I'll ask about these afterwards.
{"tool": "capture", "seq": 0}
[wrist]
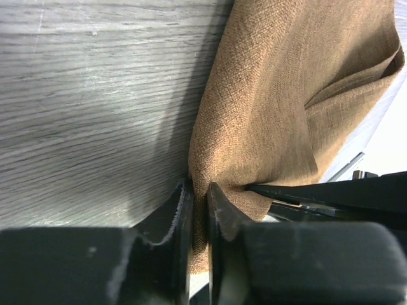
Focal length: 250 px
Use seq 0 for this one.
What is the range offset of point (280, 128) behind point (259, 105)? roughly 0.027m
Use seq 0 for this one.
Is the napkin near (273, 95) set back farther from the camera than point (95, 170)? yep
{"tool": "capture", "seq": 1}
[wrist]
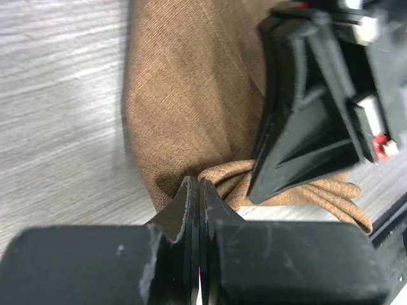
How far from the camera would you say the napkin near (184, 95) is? roughly 0.174m
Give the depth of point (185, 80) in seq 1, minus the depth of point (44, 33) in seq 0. 0.104m
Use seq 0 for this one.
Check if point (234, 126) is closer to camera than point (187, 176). yep
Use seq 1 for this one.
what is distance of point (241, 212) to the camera roughly 0.214m
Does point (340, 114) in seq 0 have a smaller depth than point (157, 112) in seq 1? nope
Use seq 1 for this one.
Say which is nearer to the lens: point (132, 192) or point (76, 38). point (76, 38)
